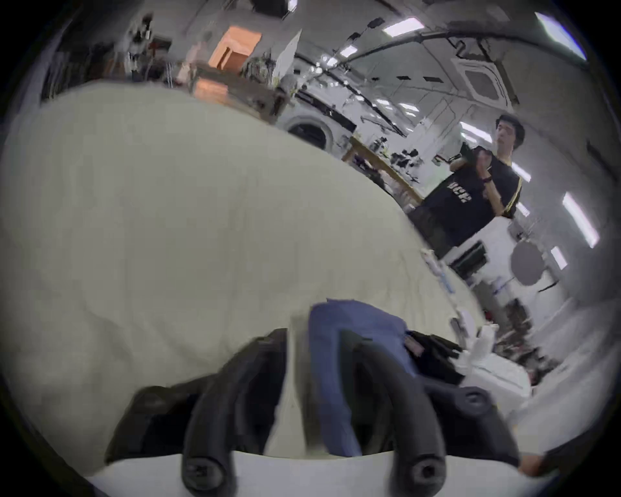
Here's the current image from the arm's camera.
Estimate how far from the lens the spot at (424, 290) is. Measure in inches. Approx. 18 in
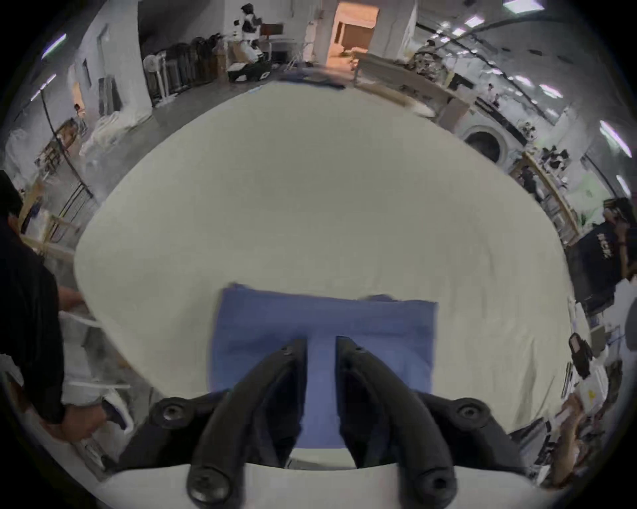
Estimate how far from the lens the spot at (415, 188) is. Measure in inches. Approx. 13 in
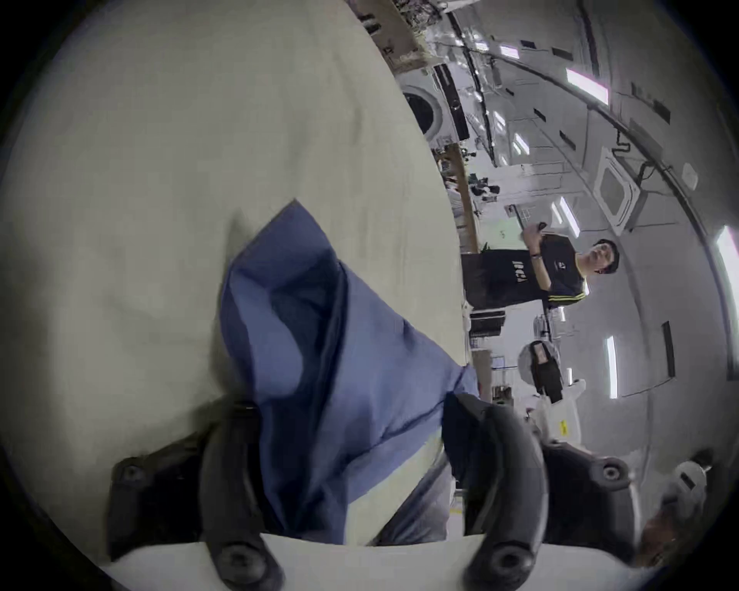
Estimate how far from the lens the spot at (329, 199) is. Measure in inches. Approx. 6 in
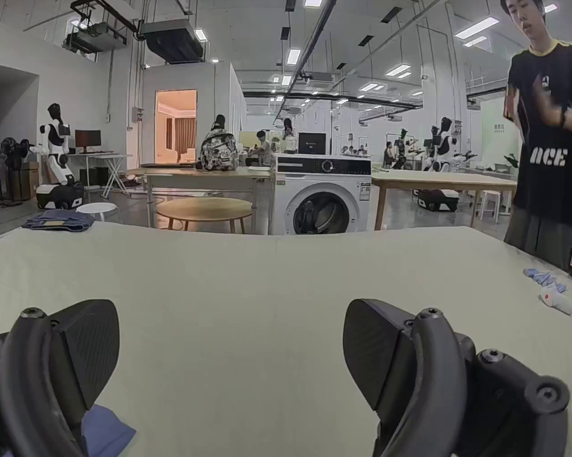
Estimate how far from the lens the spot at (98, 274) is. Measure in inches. Approx. 20 in
